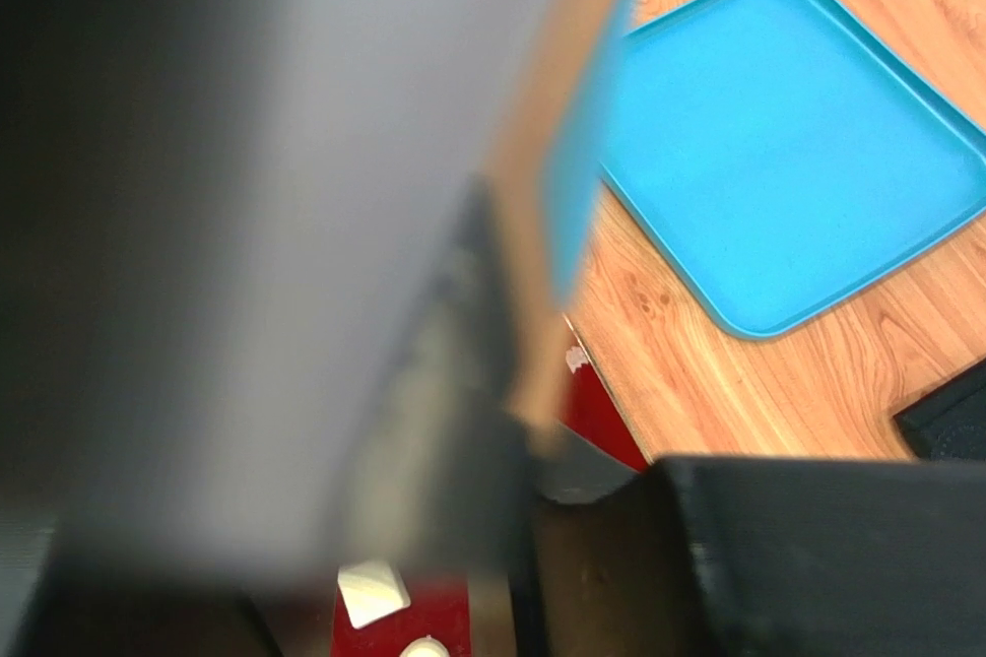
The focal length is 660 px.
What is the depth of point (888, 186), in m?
0.348
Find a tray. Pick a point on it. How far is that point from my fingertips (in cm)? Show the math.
Where the fingertips would meet: pixel (399, 364), depth ≈ 14.9 cm
Tray: pixel (796, 162), depth ≈ 35.6 cm
Ahead = object depth - fingertip depth = 35.6 - 14.9 = 20.7 cm
Right of the fingertips ≈ 21.7 cm
Down from the fingertips ≈ -8.6 cm
Straight-line distance = sqrt(ahead^2 + right^2 + down^2) = sqrt(20.7^2 + 21.7^2 + (-8.6)^2) = 31.2 cm
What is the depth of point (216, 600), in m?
0.060
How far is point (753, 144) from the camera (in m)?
0.361
